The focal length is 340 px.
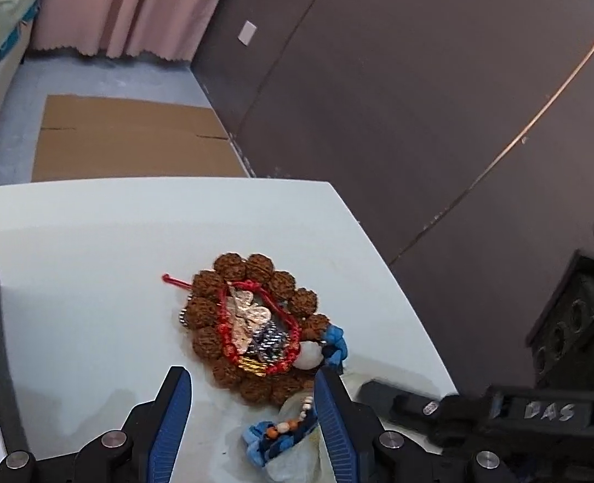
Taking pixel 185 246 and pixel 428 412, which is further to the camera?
pixel 185 246

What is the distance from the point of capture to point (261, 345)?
0.173m

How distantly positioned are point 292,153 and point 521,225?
0.653 m

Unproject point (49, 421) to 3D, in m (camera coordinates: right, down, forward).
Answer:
(-0.112, 0.080, 0.106)

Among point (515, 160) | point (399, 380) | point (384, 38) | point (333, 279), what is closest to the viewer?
point (399, 380)

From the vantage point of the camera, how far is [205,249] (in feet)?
0.741

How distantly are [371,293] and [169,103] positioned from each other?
1.229 metres

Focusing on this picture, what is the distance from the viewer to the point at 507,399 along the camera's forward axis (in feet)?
0.317

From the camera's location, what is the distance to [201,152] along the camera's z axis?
42.46 inches

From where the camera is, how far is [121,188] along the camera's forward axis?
22.2 centimetres

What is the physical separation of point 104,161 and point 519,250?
1022 millimetres

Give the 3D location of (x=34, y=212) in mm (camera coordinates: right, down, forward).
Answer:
(-167, -25, 169)

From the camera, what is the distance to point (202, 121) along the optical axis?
1.220 m

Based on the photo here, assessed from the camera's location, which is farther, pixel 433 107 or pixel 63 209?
pixel 433 107

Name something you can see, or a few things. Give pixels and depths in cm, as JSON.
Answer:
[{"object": "dark wall panel", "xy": [412, 98], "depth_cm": 66.6}]

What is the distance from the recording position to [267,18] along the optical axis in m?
1.033

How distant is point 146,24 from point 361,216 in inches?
49.70

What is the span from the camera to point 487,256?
0.556 metres
